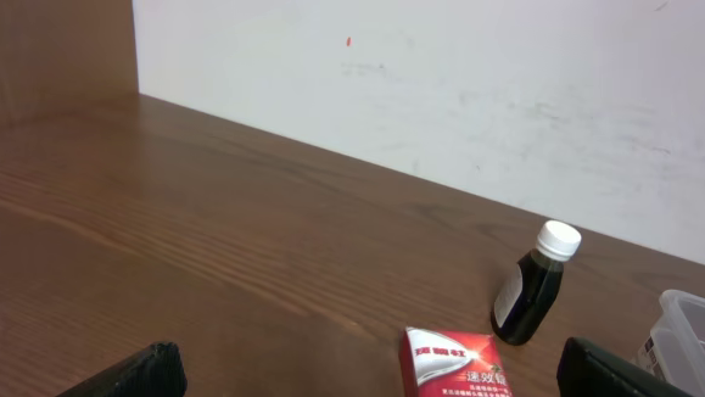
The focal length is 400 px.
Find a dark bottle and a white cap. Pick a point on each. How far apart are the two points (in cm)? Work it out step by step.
Dark bottle: at (531, 288), depth ~ 32.8 cm
White cap: at (558, 236), depth ~ 30.8 cm
Offset in the image plane ~ 4.5 cm
Depth offset = 32.8 - 30.8 = 2.0 cm
Straight-line distance = sqrt(offset in the image plane**2 + depth offset**2) = sqrt(4.5**2 + 2.0**2) = 4.9 cm
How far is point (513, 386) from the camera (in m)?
0.313
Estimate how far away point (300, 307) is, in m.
0.339
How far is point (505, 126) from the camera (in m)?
0.544
